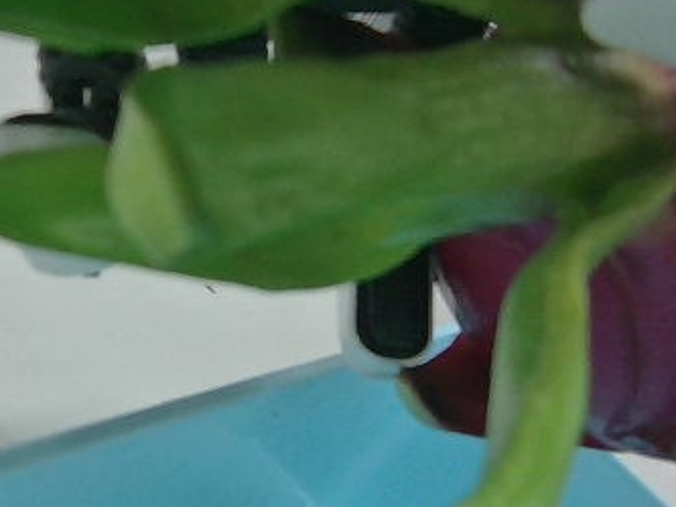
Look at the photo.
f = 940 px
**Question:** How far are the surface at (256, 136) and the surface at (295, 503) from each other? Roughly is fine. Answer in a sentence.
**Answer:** The estimated distance from the surface at (295, 503) to the surface at (256, 136) is 302 mm.

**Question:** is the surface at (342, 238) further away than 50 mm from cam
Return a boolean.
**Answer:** True

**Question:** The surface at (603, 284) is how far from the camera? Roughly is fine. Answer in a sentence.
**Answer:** From the viewpoint of this photo, the surface at (603, 284) is 129 mm away.

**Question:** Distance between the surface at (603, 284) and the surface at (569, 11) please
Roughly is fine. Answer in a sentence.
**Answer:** The direct distance between the surface at (603, 284) and the surface at (569, 11) works out to 42 mm.

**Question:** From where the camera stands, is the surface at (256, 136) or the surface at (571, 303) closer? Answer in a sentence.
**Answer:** Of the two, the surface at (256, 136) and the surface at (571, 303), the one nearest the camera is the surface at (256, 136).

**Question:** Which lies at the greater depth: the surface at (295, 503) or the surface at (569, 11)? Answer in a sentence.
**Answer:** Of the surface at (295, 503) and the surface at (569, 11), the one sitting further away is the surface at (295, 503).

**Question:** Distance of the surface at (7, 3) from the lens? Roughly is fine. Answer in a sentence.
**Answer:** Seen from the camera, the surface at (7, 3) lies at a depth of 90 mm.

